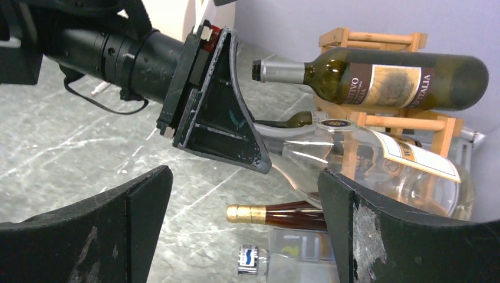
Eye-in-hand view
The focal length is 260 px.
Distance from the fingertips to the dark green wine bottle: 25 cm.
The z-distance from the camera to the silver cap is 29 cm.
